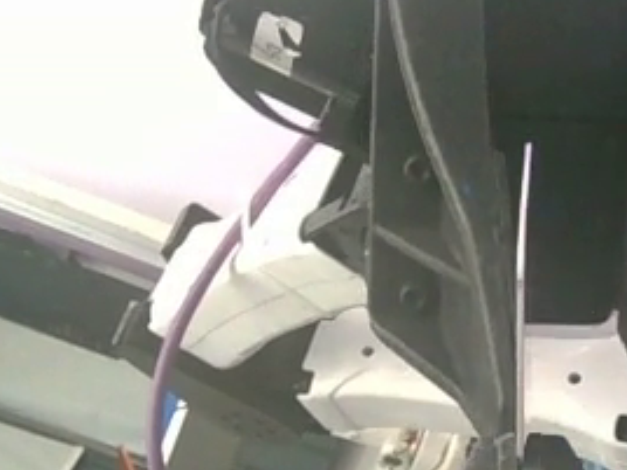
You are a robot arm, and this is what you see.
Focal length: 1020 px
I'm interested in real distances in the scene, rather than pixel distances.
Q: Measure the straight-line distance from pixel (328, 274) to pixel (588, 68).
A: The distance separating pixel (328, 274) and pixel (588, 68) is roughly 0.234 meters.
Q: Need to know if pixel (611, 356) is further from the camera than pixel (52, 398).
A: No.
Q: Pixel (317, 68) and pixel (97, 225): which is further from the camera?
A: Between pixel (317, 68) and pixel (97, 225), the object deeper in the scene is pixel (97, 225).
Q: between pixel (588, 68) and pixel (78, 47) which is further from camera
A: Measured from the camera, the farther of pixel (588, 68) and pixel (78, 47) is pixel (78, 47).
